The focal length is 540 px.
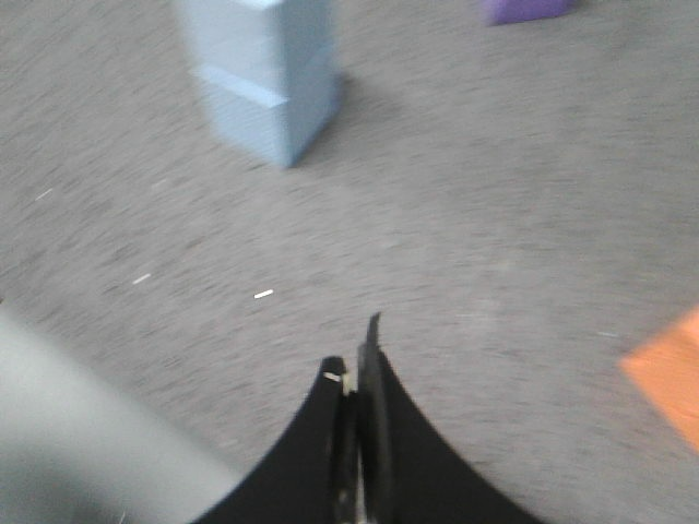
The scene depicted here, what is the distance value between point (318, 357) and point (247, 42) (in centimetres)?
17.0

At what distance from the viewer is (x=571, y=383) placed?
0.945 ft

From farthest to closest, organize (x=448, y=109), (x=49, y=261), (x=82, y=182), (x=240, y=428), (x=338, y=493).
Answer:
(x=448, y=109)
(x=82, y=182)
(x=49, y=261)
(x=240, y=428)
(x=338, y=493)

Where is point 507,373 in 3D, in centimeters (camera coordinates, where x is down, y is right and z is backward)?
(6.7, 8.7, -29.0)

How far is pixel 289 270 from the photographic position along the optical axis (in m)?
0.321

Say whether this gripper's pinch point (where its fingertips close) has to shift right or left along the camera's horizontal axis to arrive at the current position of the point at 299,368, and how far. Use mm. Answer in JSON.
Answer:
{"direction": "left", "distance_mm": 28}

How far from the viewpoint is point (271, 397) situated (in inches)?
11.22

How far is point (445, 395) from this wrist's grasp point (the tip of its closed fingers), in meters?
0.182

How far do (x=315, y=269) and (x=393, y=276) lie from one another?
4.7cm

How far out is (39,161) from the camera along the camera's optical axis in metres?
0.361

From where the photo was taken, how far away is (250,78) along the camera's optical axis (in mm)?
301

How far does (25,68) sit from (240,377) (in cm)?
29.3

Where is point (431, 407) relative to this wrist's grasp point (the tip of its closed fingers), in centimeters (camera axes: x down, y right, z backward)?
(5.1, 4.2, -16.6)

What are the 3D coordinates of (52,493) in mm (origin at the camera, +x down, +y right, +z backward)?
(119, -143, -264)

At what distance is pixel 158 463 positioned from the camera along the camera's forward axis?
27.0 cm

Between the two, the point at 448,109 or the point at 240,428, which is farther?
the point at 448,109

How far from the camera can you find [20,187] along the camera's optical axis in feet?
1.150

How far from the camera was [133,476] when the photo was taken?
268mm

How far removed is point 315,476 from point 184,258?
27.1 centimetres

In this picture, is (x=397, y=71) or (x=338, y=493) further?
(x=397, y=71)

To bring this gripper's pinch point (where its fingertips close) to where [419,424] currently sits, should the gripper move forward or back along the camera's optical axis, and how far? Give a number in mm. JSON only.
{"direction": "back", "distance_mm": 32}

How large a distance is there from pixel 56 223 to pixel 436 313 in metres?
0.240

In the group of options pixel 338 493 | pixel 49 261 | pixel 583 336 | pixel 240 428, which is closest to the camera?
pixel 338 493

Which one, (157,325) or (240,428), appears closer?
(240,428)

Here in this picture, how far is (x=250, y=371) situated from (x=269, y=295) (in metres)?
0.045

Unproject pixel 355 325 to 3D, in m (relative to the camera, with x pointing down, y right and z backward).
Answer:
(0.043, 0.005, -0.304)

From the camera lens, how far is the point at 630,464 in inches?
10.59
